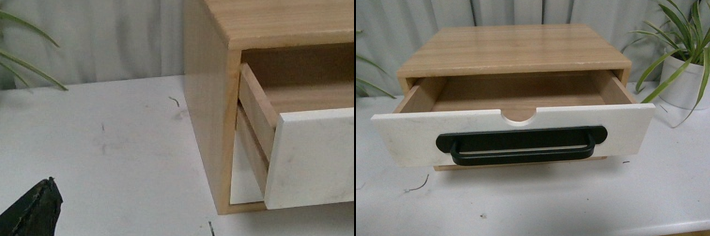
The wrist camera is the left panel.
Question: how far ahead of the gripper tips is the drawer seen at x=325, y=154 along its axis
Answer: It's 11.0 centimetres.

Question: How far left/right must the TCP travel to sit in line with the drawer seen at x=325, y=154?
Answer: My estimate is 9.4 centimetres to the right.

